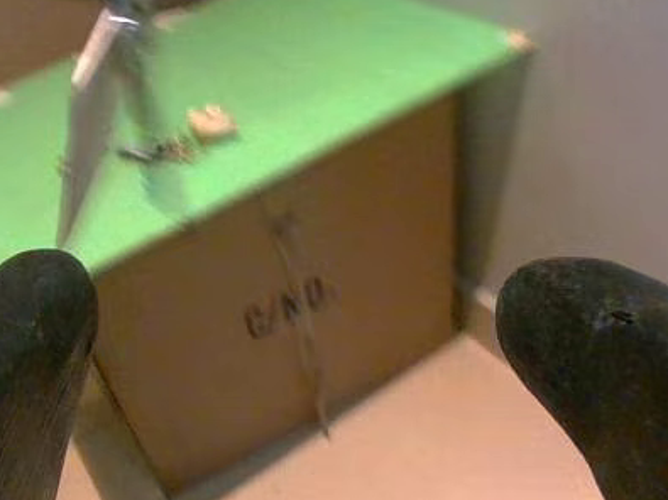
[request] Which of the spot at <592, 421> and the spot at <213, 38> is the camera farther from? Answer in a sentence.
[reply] For the spot at <592, 421> versus the spot at <213, 38>, the deeper object is the spot at <213, 38>.
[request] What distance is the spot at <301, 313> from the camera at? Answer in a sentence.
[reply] The spot at <301, 313> lies at roughly 81.9 centimeters from the camera.
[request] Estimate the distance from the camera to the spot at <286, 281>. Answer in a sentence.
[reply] The distance between the lens and the spot at <286, 281> is 76.9 centimeters.
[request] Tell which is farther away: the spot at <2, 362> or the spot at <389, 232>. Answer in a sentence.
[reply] As for the spot at <2, 362> and the spot at <389, 232>, the farther away is the spot at <389, 232>.
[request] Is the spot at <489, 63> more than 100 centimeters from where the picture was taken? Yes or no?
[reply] no
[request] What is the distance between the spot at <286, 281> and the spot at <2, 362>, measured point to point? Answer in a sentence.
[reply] The spot at <286, 281> and the spot at <2, 362> sit about 70.1 centimeters from each other.
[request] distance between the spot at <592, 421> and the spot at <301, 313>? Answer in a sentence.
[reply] From the spot at <592, 421> to the spot at <301, 313> it is 73.7 centimeters.
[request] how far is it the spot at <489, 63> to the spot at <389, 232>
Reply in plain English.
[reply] Straight-line distance, the spot at <489, 63> to the spot at <389, 232>: 21.5 centimeters.
